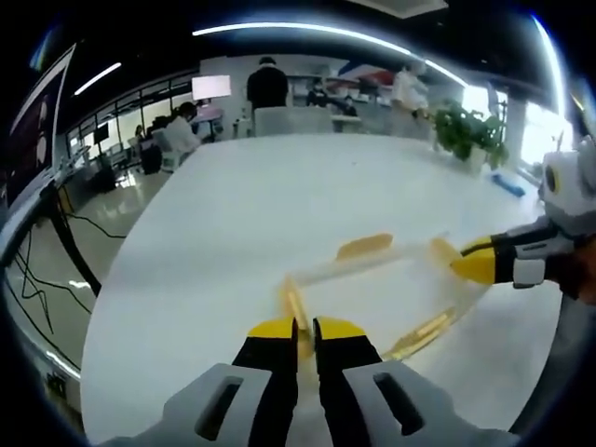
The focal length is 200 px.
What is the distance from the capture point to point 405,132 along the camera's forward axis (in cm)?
130.0

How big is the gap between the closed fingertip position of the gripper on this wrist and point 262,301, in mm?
53

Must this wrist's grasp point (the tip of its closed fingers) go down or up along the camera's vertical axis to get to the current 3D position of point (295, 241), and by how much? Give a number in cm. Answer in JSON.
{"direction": "up", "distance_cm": 2.9}

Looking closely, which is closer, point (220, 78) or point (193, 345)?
point (193, 345)

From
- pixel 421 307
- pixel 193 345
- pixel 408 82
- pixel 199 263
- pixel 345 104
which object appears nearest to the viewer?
pixel 193 345

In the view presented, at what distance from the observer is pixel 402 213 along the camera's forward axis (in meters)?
0.283

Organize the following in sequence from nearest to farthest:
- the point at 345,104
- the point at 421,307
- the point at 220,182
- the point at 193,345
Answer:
1. the point at 193,345
2. the point at 421,307
3. the point at 220,182
4. the point at 345,104

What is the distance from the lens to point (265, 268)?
0.637 feet

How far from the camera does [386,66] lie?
3751mm

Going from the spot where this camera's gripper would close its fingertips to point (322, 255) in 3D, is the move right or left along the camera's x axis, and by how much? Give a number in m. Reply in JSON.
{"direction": "right", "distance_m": 0.023}

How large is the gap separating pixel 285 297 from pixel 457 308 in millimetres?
166

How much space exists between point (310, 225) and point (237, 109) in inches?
174.86

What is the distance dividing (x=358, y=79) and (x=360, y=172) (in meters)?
5.346

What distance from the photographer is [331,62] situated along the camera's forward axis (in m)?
3.724

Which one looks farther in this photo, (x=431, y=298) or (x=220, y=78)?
(x=220, y=78)

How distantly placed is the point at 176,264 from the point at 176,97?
542.9 cm

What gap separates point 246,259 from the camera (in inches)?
8.07

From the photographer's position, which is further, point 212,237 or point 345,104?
point 345,104

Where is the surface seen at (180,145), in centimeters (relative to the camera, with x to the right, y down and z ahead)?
(-126.3, -79.6, 161.5)

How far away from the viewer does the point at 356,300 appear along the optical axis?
6.30 inches

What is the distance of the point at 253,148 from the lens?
0.677 m

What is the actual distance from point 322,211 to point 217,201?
18.2cm

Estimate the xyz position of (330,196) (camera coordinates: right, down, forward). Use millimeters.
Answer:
(45, -47, 332)

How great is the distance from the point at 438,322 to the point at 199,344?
19.7cm

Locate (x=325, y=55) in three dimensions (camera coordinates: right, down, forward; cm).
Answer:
(55.2, -420.9, 356.9)

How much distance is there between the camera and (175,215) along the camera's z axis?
0.285m

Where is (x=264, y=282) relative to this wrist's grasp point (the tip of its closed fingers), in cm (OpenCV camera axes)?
(-3.5, 0.6, 5.5)
